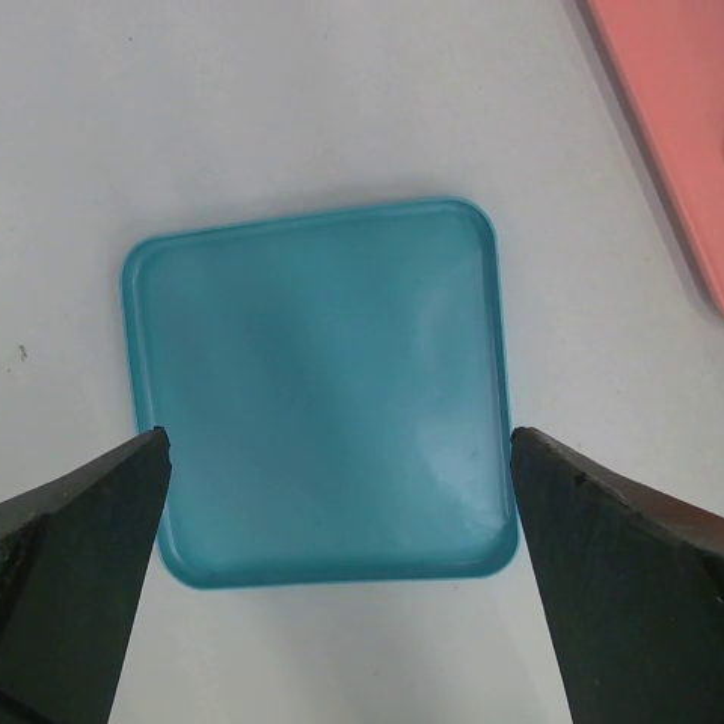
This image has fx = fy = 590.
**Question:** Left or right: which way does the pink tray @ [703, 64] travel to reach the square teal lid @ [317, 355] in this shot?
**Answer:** left

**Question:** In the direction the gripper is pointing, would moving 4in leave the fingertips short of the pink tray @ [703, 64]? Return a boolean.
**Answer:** True

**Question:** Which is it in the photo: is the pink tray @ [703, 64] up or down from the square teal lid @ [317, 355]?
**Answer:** up

